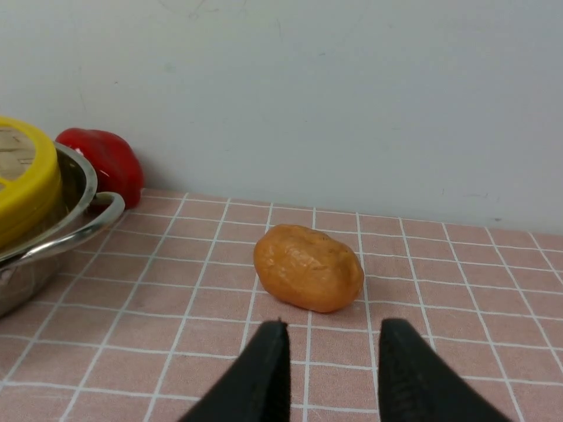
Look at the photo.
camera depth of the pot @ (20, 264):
14.2 in.
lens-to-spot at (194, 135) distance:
23.4 in.
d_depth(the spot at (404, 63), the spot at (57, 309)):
4.2 in.
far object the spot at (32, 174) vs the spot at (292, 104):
The spot at (292, 104).
